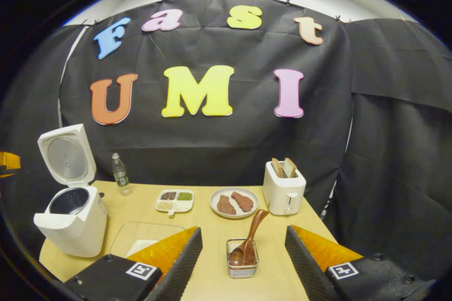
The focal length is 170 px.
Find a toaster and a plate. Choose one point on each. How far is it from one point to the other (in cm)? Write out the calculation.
Toaster: at (281, 189), depth: about 57.1 cm
Plate: at (226, 191), depth: about 75.8 cm
Difference across the image: about 21.6 cm
Depth difference = 75.8 - 57.1 = 18.7 cm
Total distance = sqrt(difference across the image^2 + depth difference^2) = sqrt(21.6^2 + 18.7^2) = 28.6 cm
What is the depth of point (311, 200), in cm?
112.8
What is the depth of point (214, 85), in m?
0.750
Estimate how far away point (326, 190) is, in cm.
110.9
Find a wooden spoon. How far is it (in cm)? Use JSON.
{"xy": [242, 256], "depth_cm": 35.9}
